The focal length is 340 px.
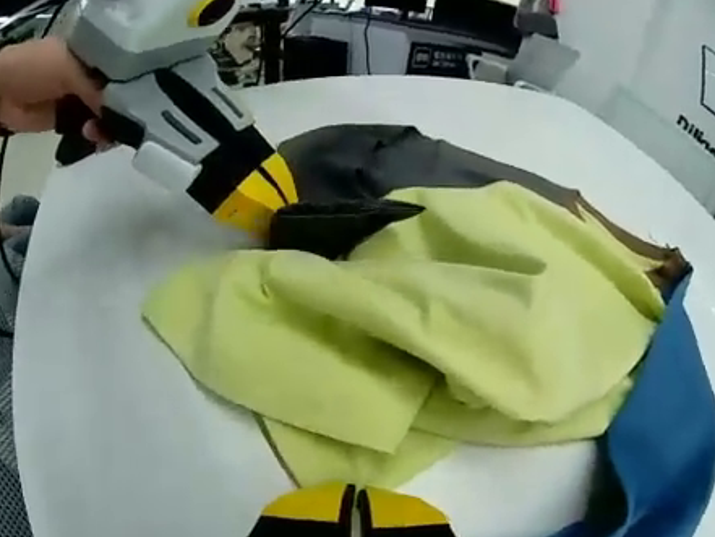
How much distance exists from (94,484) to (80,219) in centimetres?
25.3

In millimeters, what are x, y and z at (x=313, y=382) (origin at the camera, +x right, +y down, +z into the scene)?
(-17, 44, 126)

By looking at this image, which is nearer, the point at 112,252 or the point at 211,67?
the point at 211,67

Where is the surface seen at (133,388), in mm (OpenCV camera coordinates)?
(-108, 53, 131)

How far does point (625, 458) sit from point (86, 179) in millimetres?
538

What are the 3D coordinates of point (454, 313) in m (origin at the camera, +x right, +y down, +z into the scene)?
(0.038, 0.017, 0.128)

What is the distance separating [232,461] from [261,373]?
0.038 meters

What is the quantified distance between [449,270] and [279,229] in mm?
82

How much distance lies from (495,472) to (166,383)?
5.97 inches

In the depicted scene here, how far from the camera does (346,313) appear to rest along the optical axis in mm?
131

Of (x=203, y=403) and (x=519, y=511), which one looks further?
(x=203, y=403)

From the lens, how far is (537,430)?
0.124 m

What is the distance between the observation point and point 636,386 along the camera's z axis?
14.1cm

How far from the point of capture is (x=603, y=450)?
11.8 centimetres

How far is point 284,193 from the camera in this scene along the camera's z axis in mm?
176

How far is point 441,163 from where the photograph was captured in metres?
0.297

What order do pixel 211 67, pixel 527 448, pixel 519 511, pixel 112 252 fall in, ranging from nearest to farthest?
pixel 519 511 < pixel 527 448 < pixel 211 67 < pixel 112 252

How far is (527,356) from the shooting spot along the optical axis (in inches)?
4.80

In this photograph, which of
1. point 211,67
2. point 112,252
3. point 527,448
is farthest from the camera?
point 112,252

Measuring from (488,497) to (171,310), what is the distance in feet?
0.579

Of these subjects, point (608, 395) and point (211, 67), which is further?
point (211, 67)

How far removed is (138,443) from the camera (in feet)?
0.364

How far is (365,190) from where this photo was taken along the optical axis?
24.2cm
